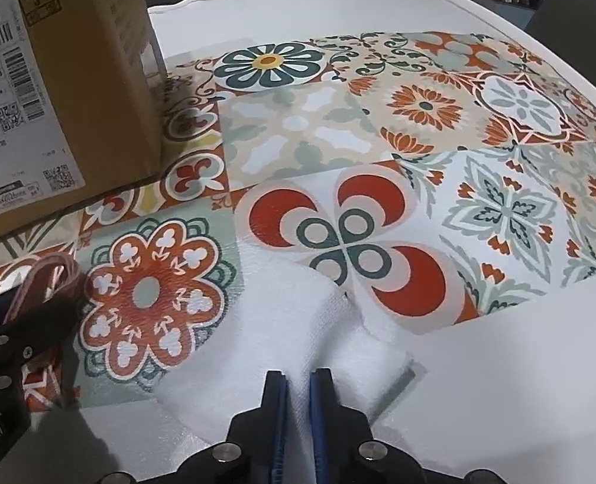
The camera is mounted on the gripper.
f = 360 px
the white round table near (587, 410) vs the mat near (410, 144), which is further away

mat

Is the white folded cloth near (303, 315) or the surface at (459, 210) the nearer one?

white folded cloth near (303, 315)

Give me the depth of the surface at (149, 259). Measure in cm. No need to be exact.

16

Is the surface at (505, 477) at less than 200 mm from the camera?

Yes.

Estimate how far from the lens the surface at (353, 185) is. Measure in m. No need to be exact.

0.18

